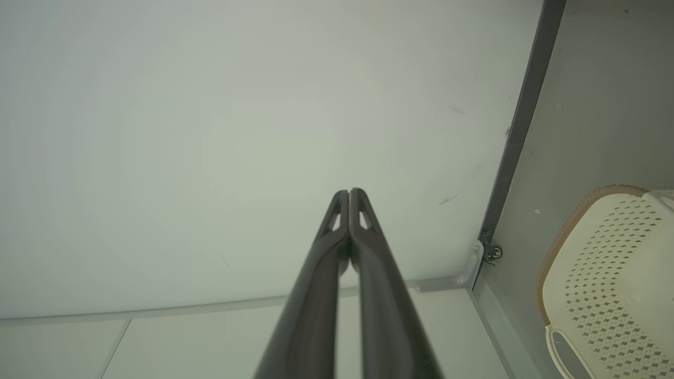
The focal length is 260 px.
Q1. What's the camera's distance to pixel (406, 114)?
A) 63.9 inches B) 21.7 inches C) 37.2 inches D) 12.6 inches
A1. B) 21.7 inches

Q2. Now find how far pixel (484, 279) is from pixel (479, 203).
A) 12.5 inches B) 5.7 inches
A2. A) 12.5 inches

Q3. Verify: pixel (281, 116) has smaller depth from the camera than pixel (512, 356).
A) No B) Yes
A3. B) Yes

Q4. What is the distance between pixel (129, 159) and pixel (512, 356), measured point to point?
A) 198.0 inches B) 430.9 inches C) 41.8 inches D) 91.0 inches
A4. C) 41.8 inches

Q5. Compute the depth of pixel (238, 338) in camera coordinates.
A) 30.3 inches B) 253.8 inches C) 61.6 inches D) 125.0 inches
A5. A) 30.3 inches

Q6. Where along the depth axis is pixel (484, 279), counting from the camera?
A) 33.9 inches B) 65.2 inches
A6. A) 33.9 inches

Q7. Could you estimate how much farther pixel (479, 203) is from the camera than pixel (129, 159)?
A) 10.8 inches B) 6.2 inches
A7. B) 6.2 inches

